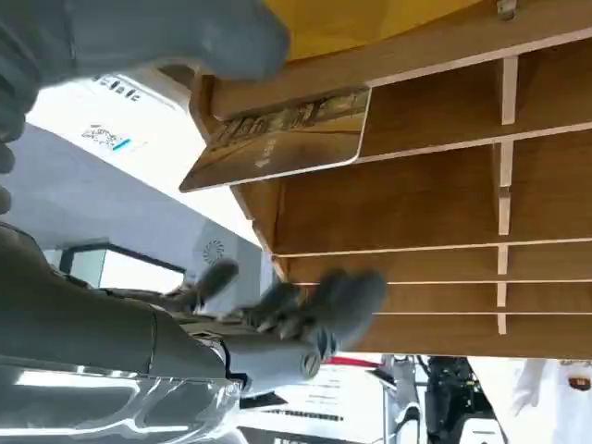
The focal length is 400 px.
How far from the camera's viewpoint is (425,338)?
0.764ft

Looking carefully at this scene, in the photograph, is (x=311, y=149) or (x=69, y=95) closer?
(x=311, y=149)

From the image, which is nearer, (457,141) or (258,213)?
(457,141)

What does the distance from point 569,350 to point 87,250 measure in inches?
141.78

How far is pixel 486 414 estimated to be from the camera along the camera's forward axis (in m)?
1.745

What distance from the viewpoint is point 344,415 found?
22.820 ft

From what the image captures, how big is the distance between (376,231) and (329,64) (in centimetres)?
8.1

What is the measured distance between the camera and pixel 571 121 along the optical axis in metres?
0.122

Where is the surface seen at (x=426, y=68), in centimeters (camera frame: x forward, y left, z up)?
(12.0, -3.9, 4.5)

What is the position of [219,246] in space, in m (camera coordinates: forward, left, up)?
(1.433, 0.275, -0.088)

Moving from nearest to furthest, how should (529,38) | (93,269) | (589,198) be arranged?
1. (529,38)
2. (589,198)
3. (93,269)

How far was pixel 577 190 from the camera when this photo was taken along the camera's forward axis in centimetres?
16.0

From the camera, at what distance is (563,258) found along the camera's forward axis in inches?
6.86

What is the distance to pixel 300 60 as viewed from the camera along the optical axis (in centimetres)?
14.0

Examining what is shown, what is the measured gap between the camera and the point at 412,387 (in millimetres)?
1809

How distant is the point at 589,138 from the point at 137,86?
0.202 metres

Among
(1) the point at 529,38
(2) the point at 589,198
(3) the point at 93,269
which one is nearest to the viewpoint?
(1) the point at 529,38

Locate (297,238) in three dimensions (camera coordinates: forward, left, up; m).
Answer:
(0.200, 0.000, -0.008)

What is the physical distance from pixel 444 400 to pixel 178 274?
9.262 feet

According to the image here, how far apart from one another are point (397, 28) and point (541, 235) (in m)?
0.097

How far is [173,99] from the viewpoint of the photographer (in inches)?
8.01

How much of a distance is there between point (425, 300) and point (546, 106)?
0.115m
